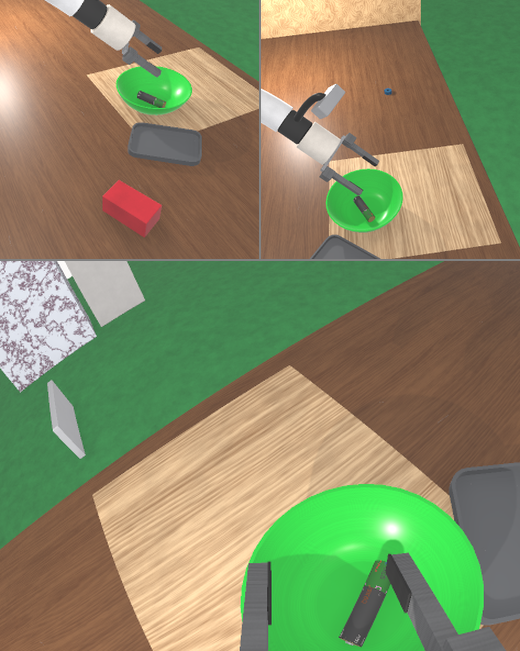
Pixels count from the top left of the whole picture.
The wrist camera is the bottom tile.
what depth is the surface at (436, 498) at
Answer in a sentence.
As far as I can tell, the surface at (436, 498) is 26.7 centimeters from the camera.
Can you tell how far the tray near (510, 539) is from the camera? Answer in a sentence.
In camera coordinates, the tray near (510, 539) has a depth of 22.4 centimeters.
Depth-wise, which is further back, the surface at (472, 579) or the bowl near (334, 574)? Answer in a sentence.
Of the surface at (472, 579) and the bowl near (334, 574), the more remote from the camera is the bowl near (334, 574).
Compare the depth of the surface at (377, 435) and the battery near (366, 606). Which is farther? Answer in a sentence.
Measured from the camera, the farther of the surface at (377, 435) and the battery near (366, 606) is the surface at (377, 435).
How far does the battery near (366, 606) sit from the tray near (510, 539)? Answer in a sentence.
In the real scene, the tray near (510, 539) and the battery near (366, 606) are separated by 13.8 centimeters, point to point.
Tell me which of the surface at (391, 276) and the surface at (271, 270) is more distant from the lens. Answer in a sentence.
Seen from the camera, of the surface at (391, 276) and the surface at (271, 270) the further one is the surface at (271, 270).
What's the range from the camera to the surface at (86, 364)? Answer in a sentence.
Measured from the camera, the surface at (86, 364) is 180.2 centimeters away.
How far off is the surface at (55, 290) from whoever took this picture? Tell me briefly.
The surface at (55, 290) sits 163.0 centimeters from the camera.
